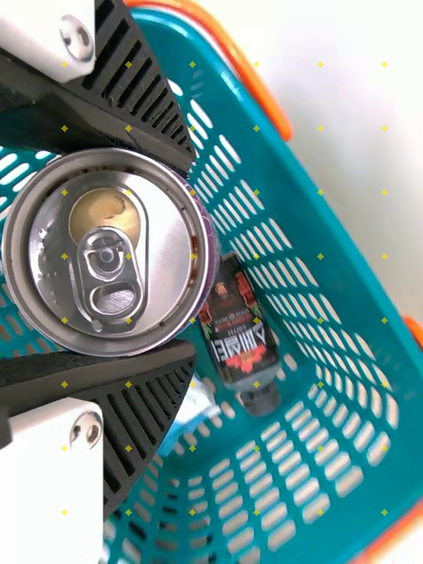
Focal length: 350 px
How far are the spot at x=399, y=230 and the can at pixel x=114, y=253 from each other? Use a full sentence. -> Between the spot at x=399, y=230 and the can at pixel x=114, y=253, the distance is 28.1 cm.
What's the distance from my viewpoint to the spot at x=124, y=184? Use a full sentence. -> Along the camera's viewing axis, the spot at x=124, y=184 is 9.5 cm out.
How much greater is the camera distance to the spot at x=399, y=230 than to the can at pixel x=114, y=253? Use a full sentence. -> Behind the can at pixel x=114, y=253, at a greater camera distance, sits the spot at x=399, y=230, by 20.6 cm.
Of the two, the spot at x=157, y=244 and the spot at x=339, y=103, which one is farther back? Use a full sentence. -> Seen from the camera, of the spot at x=157, y=244 and the spot at x=339, y=103 the further one is the spot at x=339, y=103.
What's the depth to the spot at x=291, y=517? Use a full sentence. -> From where the picture was taken, the spot at x=291, y=517 is about 27.5 cm away.
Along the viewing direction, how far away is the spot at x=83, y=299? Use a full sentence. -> From the lens, the spot at x=83, y=299 is about 9.4 cm away.
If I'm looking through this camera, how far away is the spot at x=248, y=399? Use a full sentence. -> The distance between the lens and the spot at x=248, y=399 is 34.5 cm.
